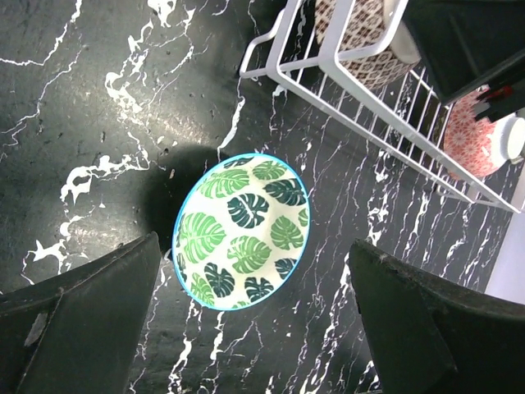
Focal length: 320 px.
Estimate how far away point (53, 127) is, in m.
0.205
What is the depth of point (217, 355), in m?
0.323
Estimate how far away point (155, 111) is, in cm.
23.9
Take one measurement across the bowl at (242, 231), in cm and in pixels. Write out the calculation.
Actual size ≈ 12.1 cm
Opposite edges: (204, 305), (278, 158)
Size in the image = √((278 − 204)² + (305 − 158)²) = 165 px
